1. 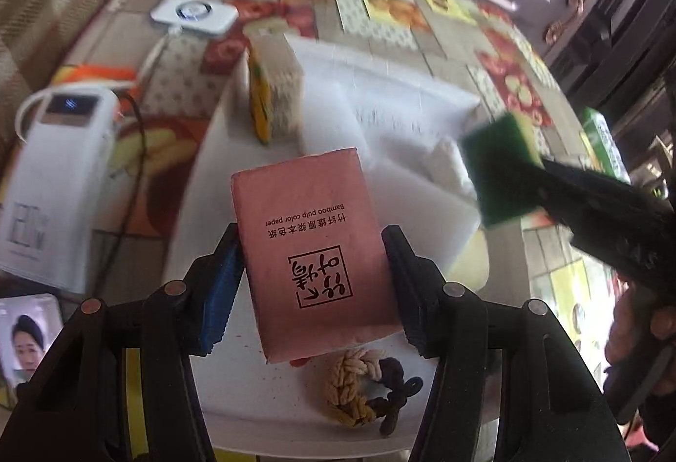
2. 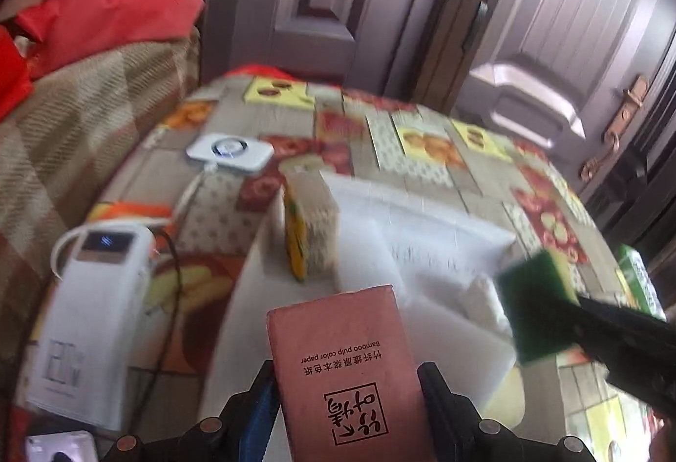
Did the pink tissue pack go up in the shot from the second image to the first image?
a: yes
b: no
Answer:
a
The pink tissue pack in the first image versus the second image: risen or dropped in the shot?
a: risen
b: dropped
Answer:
a
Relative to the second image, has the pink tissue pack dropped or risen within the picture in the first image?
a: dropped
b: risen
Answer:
b
